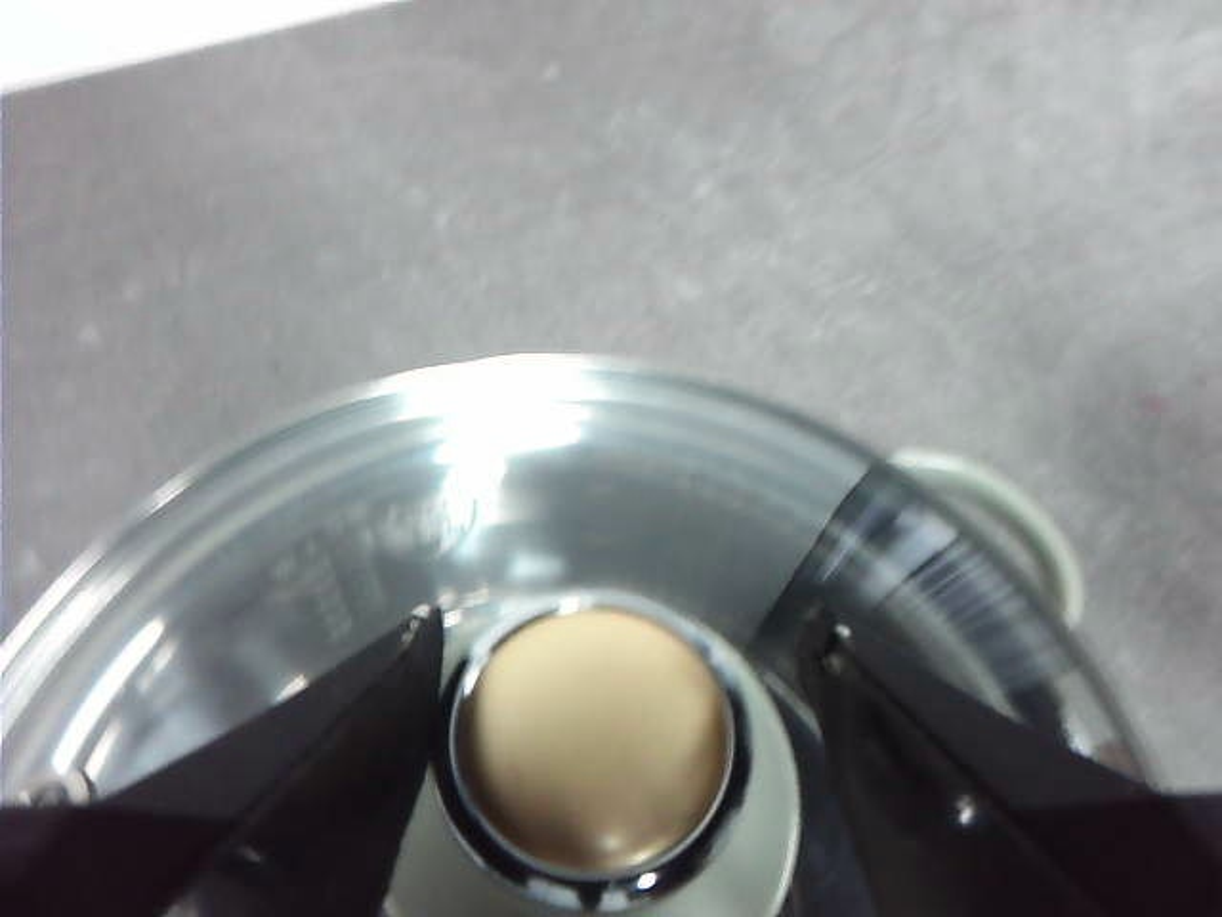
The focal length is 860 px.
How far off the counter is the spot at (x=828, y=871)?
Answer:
approx. 0.039 metres
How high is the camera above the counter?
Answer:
approx. 0.315 metres
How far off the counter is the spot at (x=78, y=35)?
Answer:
approx. 0.025 metres
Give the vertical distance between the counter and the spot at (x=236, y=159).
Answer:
approx. 0.000 metres
